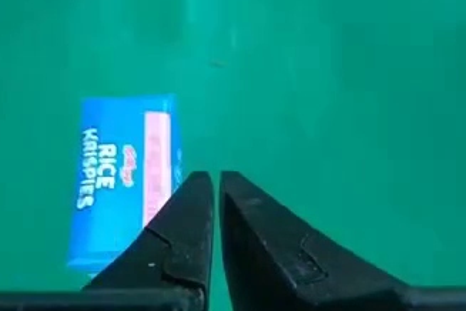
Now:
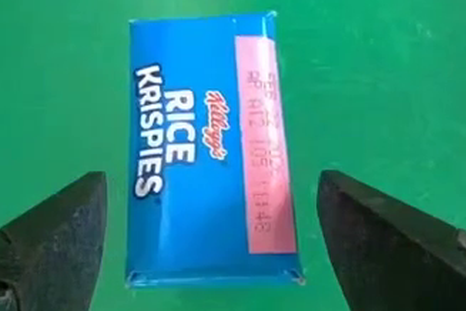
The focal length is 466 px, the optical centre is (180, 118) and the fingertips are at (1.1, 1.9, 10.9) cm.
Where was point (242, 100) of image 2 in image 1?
[146, 151]
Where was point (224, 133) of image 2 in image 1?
[133, 171]
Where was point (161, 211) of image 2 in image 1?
[92, 218]
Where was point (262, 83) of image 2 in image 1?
[160, 141]
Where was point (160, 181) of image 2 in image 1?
[92, 200]
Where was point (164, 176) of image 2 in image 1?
[95, 196]
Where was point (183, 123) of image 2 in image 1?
[108, 164]
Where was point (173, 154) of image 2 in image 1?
[101, 183]
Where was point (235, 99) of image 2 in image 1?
[142, 150]
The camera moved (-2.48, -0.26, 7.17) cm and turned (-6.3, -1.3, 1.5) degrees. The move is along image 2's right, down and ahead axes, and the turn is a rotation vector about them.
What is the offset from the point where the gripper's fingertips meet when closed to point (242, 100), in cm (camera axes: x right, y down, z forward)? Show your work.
Match in image 1: (146, 151)
Lens distortion: small
With the camera's turn undone = (146, 151) rotated by (6.3, 1.3, -1.5) degrees = (157, 100)
Shift in x = 157 − 242 = -85 px
Pixels from centre = 157 − 180 = -23 px
Depth = (focal length × move right − pixels from centre × move ahead) ÷ shift = (466 × (-2.48) − (-23) × 7.17) ÷ (-85) = (-1155.68 − (-164.91)) ÷ (-85) = -990.77 ÷ (-85) = 11.7 cm
Right of the camera = (x − centre x) × depth ÷ focal length = (242 − 180) × 11.7 ÷ 466 = 1.6 cm
Down from the camera = (y − centre y) × depth ÷ focal length = (100 − 118) × 11.7 ÷ 466 = -0.5 cm
Offset = (right, down, depth) − fingertips = (1.6, -0.5, 11.7) − (1.1, 1.9, 10.9) = (0.5, -2.4, 0.8) cm
If I closed now, would that point be between the fingertips? no
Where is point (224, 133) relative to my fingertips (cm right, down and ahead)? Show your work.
Match in image 1: (133, 171)
Lens distortion: small
With the camera's turn undone = (133, 171) rotated by (6.3, 1.3, -1.5) degrees = (145, 121)
Shift in x = 145 − 224 = -79 px
Pixels from centre = 145 − 180 = -35 px
Depth = (focal length × move right − pixels from centre × move ahead) ÷ shift = (466 × (-2.48) − (-35) × 7.17) ÷ (-79) = (-1155.68 − (-250.95)) ÷ (-79) = -904.73 ÷ (-79) = 11.5 cm
Right of the camera = (x − centre x) × depth ÷ focal length = (224 − 180) × 11.5 ÷ 466 = 1.1 cm
Down from the camera = (y − centre y) × depth ÷ focal length = (133 − 118) × 11.5 ÷ 466 = 0.4 cm
Offset = (right, down, depth) − fingertips = (1.1, 0.4, 11.5) − (1.1, 1.9, 10.9) = (0.0, -1.5, 0.6) cm
If I closed now, would that point be between the fingertips? maybe
